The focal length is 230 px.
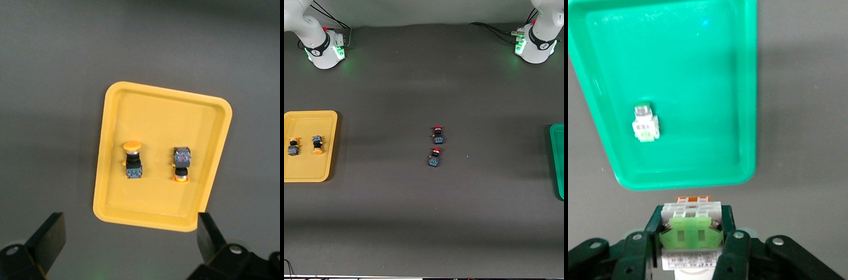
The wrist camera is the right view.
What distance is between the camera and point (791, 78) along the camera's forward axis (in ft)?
1.190

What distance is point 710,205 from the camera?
0.142 m

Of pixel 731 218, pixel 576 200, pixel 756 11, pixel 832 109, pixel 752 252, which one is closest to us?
pixel 752 252

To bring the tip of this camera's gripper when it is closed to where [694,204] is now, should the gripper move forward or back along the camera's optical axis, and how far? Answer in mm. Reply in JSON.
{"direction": "back", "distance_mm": 22}

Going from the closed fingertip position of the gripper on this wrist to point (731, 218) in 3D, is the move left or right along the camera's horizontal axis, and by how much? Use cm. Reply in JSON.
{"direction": "right", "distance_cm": 2.4}

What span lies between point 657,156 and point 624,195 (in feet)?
0.434

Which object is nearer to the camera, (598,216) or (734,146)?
(734,146)

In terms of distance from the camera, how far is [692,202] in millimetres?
146

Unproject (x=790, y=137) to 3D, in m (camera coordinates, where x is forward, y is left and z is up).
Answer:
(0.416, -0.152, 0.004)

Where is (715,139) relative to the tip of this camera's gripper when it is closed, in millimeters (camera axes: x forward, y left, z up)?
(252, -24, 64)

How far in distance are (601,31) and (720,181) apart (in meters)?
0.315

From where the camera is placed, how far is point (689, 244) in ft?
0.422

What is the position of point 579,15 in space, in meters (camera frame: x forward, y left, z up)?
(0.310, 0.177, 0.170)

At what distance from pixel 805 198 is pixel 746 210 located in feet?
0.430

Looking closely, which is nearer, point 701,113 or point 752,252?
point 752,252

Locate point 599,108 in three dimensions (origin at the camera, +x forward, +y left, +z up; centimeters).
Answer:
(36.1, 17.3, 5.0)

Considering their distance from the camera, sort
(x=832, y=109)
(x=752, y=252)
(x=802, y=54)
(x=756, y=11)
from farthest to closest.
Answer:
(x=832, y=109) > (x=802, y=54) > (x=756, y=11) > (x=752, y=252)

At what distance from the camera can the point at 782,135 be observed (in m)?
0.413

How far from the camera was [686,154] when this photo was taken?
434 millimetres

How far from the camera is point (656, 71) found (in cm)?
35.7

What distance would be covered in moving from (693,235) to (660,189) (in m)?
0.367

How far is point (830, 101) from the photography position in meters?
0.380

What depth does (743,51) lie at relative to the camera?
32.1cm

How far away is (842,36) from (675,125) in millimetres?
295

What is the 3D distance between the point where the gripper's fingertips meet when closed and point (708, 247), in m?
0.036

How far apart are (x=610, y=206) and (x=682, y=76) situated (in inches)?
13.47

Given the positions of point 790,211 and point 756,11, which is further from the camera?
point 790,211
